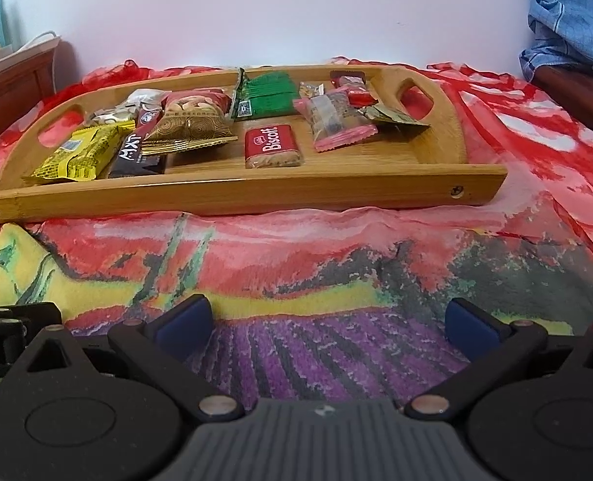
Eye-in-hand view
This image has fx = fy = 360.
[request] How much distance separates the camera from the surface at (95, 295)? Use cm. Answer in JSON.
[reply] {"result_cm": 17.1}
[request] How far is the surface at (162, 334) away from the surface at (113, 169)? Use cm. Answer in JSON.
[reply] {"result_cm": 16.5}
[request] If I'm looking through this camera, how far away is the surface at (409, 288)? Use cm. Answer in JSON.
[reply] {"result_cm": 16.1}
[request] Estimate how far from the lens the surface at (113, 169) is. Use cm. Answer in JSON.
[reply] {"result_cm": 21.9}
[request] Length of the straight line joining the surface at (326, 244) and the surface at (409, 288)? Use cm. Answer in JSON.
[reply] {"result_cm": 4.7}
